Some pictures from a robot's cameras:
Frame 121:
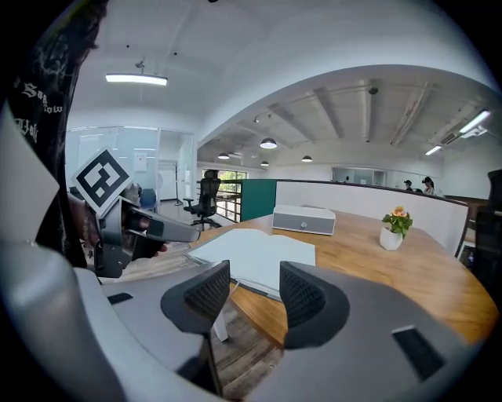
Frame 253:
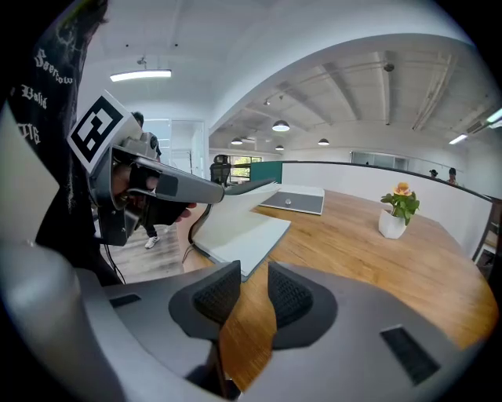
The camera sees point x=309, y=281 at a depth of 0.07 m.
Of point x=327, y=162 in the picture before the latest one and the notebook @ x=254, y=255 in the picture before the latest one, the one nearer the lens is the notebook @ x=254, y=255 in the picture before the latest one.
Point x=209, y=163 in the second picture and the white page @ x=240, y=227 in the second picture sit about 3.62 m from each other.
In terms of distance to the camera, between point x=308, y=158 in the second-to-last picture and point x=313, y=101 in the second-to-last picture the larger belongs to point x=308, y=158 in the second-to-last picture.
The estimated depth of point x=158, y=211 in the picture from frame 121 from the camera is 2.61 m.
